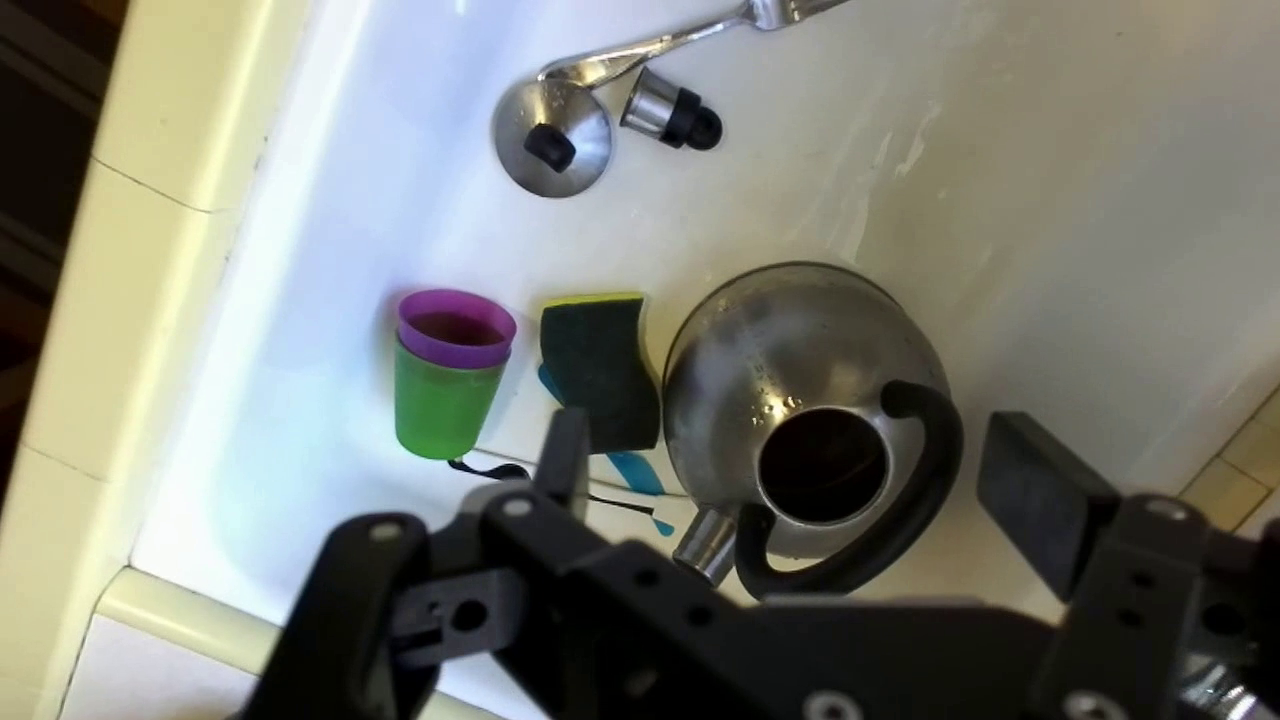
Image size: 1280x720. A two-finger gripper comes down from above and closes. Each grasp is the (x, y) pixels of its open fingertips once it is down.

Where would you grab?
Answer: [[536, 169], [573, 118]]

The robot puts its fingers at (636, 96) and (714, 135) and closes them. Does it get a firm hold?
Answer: No

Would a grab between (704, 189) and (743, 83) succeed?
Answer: No

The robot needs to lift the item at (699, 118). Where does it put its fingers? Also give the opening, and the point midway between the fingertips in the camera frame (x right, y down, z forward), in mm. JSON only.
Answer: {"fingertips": [[657, 156], [695, 73]], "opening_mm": 56, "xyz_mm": [19, -159, 472]}

